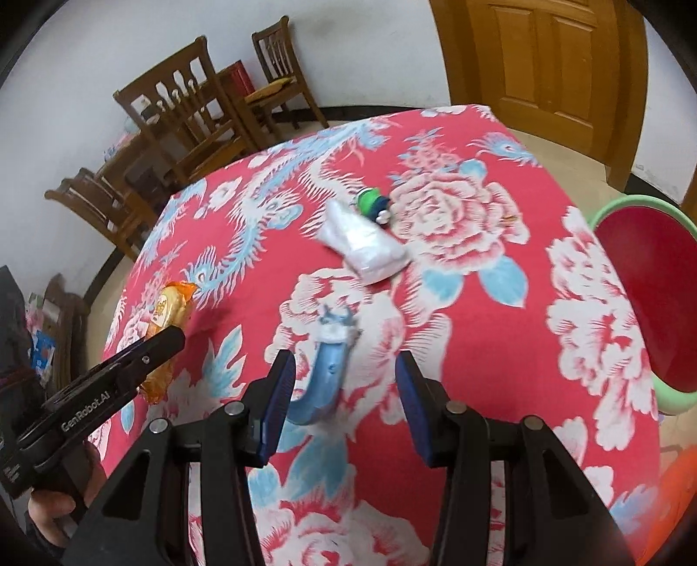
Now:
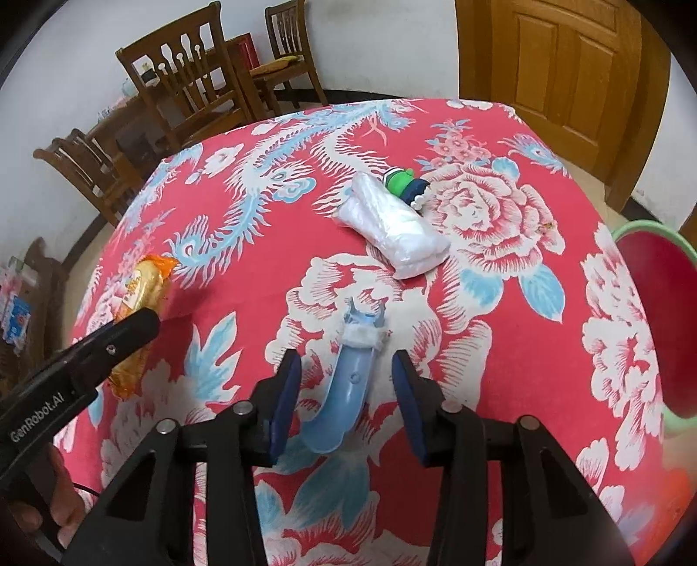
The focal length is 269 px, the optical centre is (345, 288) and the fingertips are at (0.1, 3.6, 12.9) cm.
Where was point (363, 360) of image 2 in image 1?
[338, 354]
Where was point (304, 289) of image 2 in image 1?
[293, 301]
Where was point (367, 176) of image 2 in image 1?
[336, 200]
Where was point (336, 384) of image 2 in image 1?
[316, 374]
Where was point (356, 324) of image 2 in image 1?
[329, 324]
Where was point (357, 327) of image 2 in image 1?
[329, 326]
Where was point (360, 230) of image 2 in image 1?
[333, 247]
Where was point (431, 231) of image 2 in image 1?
[389, 242]
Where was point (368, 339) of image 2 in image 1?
[339, 336]
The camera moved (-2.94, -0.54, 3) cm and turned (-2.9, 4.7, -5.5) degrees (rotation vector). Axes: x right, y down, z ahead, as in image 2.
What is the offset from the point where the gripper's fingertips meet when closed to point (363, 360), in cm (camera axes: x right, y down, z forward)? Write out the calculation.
In image 1: (338, 354)
Lens distortion: small
Without the rotation = (338, 354) rotated by (2.9, -4.7, 5.5) degrees = (310, 338)
Shift in x = 310 - 363 = -53 px
Pixels from centre = 310 - 345 = -35 px
Depth = (focal length · move right - pixels from centre · move ahead) / shift = (269 · (-2.94) - (-35) · 3) / (-53) = (-790.86 - (-105)) / (-53) = -685.86 / (-53) = 12.9 cm
Right of the camera = (x - centre x) · depth / focal length = (363 - 345) · 12.9 / 269 = 0.9 cm
Down from the camera = (y - centre y) · depth / focal length = (360 - 288) · 12.9 / 269 = 3.5 cm
From the fingertips = (right, down, depth) - fingertips = (0.9, 3.5, 12.9) - (0.1, 3.6, 12.9) = (0.8, -0.1, 0.0) cm
Between the fingers? yes
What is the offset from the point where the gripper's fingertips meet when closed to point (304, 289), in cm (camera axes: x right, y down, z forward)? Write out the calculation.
In image 1: (293, 301)
Lens distortion: small
Without the rotation = (293, 301) rotated by (2.9, -4.7, 5.5) degrees = (269, 281)
Shift in x = 269 - 304 = -35 px
Pixels from centre = 269 - 345 = -76 px
Depth = (focal length · move right - pixels from centre · move ahead) / shift = (269 · (-2.94) - (-76) · 3) / (-35) = (-790.86 - (-228)) / (-35) = -562.86 / (-35) = 16.1 cm
Right of the camera = (x - centre x) · depth / focal length = (304 - 345) · 16.1 / 269 = -2.5 cm
Down from the camera = (y - centre y) · depth / focal length = (289 - 288) · 16.1 / 269 = 0.1 cm
From the fingertips = (right, down, depth) - fingertips = (-2.5, 0.1, 16.1) - (0.1, 3.6, 12.9) = (-2.6, -3.5, 3.2) cm
Between the fingers? no
